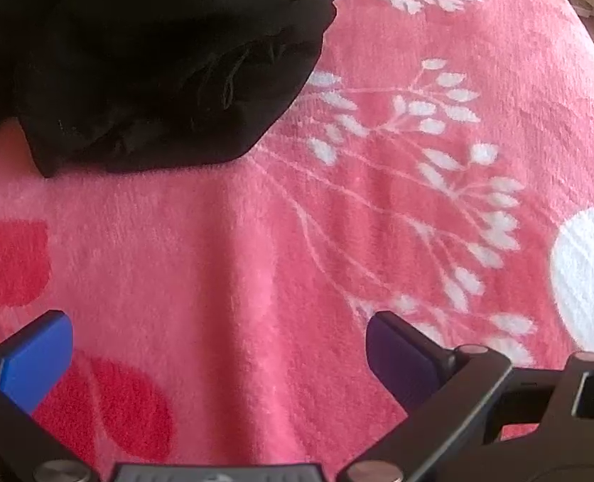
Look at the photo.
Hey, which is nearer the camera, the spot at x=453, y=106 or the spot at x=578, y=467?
The spot at x=578, y=467
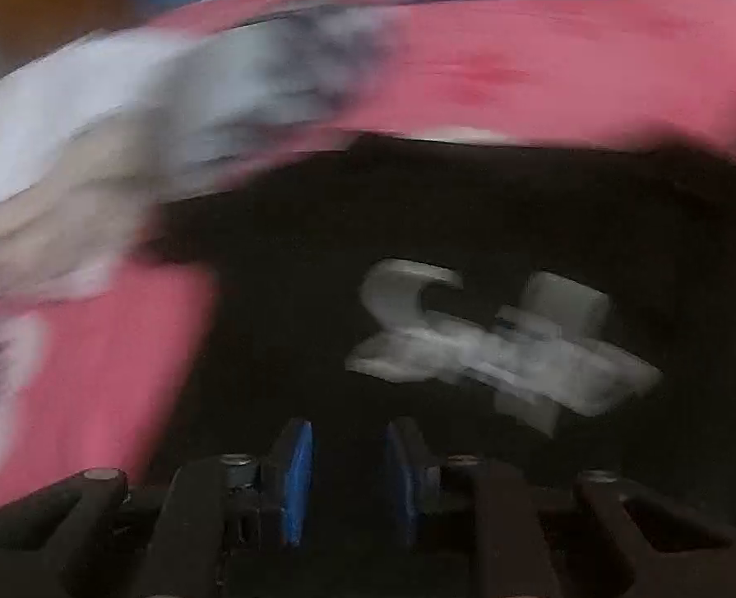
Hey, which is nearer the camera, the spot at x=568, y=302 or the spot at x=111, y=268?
The spot at x=568, y=302
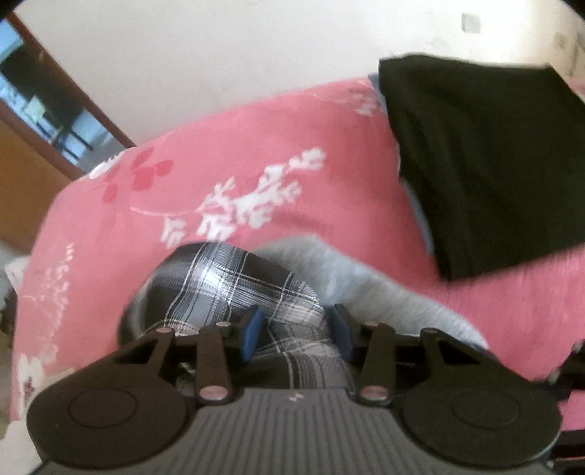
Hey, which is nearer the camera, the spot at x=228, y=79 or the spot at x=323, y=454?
The spot at x=323, y=454
